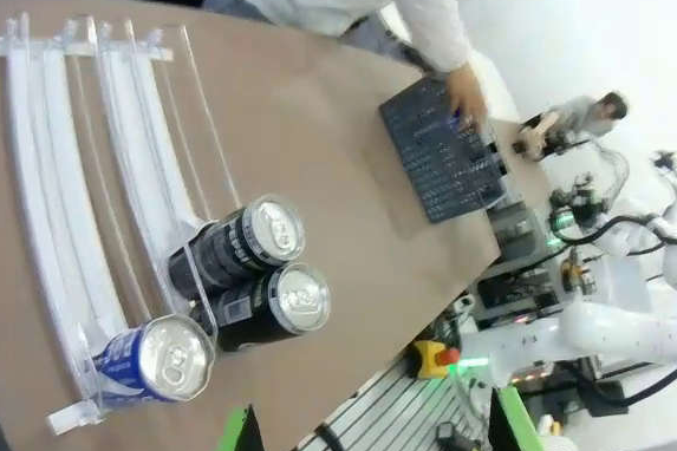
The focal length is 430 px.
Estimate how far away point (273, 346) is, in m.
0.47
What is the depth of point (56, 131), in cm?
31.3
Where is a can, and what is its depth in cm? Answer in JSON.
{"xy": [280, 306], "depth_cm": 30.6}
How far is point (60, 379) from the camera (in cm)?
28.1
